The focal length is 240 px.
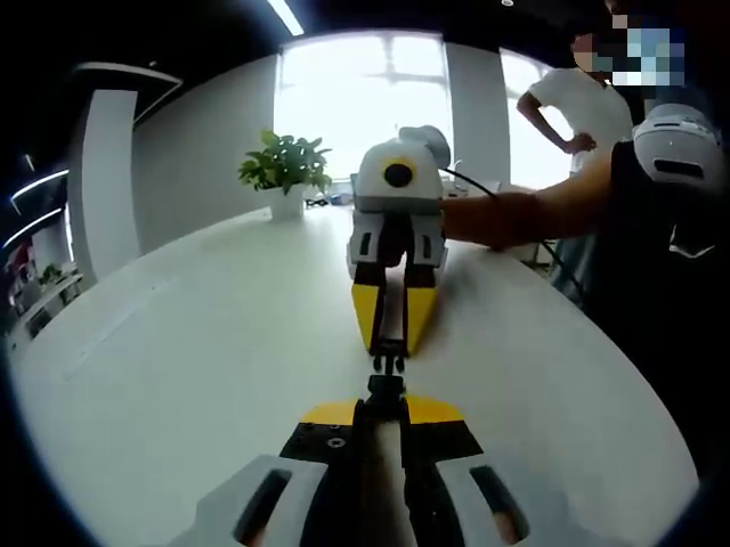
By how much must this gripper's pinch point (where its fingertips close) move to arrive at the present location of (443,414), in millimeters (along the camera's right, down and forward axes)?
(29, 1, -38)

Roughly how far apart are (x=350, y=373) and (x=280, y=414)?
0.174ft

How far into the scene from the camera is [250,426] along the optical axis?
0.106m

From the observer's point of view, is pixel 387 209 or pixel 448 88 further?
pixel 448 88

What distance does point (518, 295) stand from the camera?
23.4cm

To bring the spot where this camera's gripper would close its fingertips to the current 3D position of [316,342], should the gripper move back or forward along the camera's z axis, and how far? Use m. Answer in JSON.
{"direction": "forward", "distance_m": 0.055}

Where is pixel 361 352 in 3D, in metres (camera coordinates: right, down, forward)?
(-0.011, 0.046, 0.168)

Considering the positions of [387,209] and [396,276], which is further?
[396,276]

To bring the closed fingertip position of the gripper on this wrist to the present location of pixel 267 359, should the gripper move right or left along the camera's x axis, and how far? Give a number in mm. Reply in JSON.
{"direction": "left", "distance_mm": 78}

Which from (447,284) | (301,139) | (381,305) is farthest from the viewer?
(301,139)

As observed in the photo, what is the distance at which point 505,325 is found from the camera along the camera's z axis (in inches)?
7.38

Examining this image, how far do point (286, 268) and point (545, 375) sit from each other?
0.333 m

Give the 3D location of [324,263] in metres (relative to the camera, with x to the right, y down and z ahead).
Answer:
(-0.076, -0.036, 0.345)

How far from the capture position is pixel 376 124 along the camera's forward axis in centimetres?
193.8

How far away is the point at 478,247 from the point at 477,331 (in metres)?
0.262

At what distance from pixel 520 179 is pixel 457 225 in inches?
94.53

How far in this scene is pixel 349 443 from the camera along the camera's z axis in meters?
0.070

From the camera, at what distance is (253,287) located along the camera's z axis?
279 mm

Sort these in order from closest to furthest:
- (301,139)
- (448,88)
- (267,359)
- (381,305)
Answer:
(267,359), (381,305), (301,139), (448,88)

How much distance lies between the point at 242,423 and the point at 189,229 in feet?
9.815

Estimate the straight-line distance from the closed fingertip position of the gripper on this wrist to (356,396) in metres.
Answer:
0.017

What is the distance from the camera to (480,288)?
0.252 m

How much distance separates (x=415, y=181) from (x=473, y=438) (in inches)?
7.44

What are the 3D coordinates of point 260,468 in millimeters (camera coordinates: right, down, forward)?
(-34, 53, 50)

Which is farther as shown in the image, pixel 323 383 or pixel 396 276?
pixel 396 276

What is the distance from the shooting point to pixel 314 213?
36.39 inches

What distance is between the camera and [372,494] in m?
0.076
